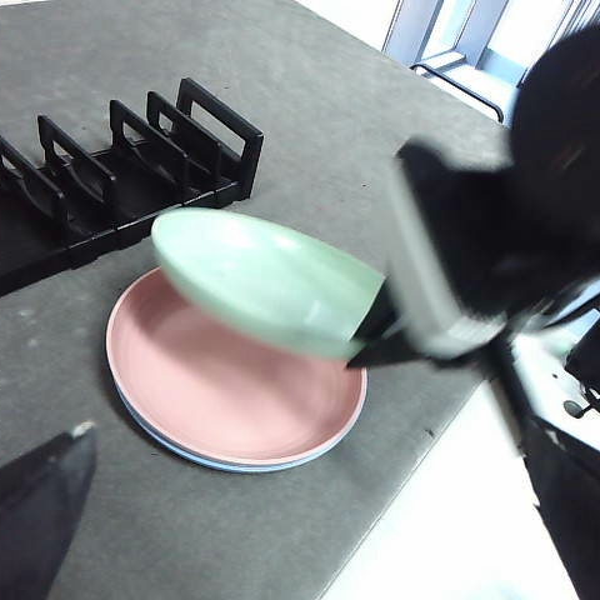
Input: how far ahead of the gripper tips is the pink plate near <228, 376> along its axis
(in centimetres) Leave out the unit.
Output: 29.5
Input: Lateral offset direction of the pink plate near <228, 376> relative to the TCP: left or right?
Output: left
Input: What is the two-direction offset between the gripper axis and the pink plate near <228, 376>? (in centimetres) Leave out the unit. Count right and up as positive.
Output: (-6.7, -14.3)
